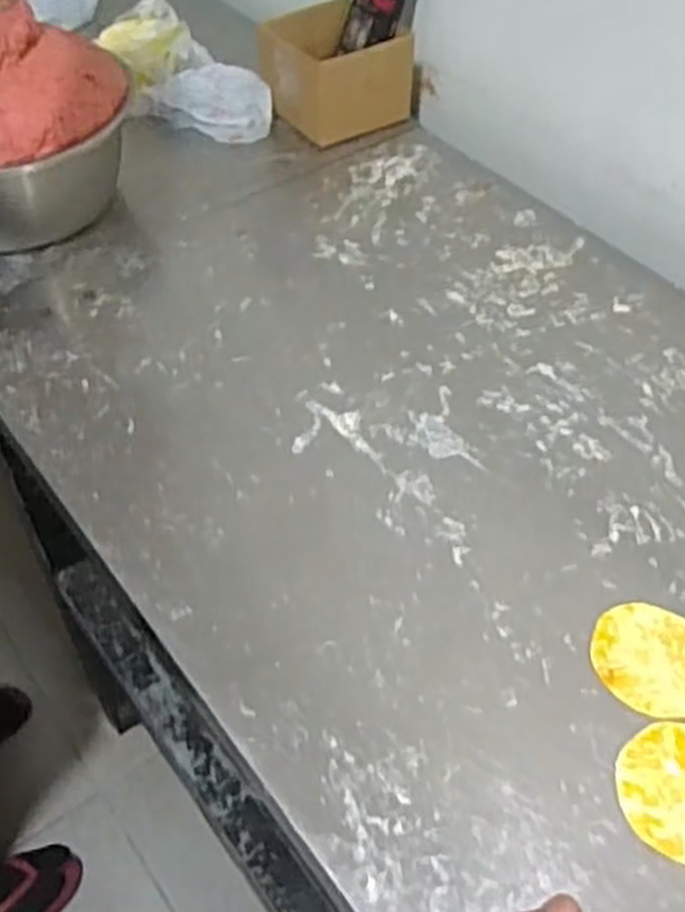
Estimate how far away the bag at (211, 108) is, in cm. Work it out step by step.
Edges: (138, 93), (266, 137)
Real size ≈ 16.4 cm
Apparent size = √((266 - 138)² + (137 - 93)²) = 135 px
Focal length ≈ 930 px
Distance = focal length · real size / apparent size = 930 · 16.4 / 135 = 113.0 cm
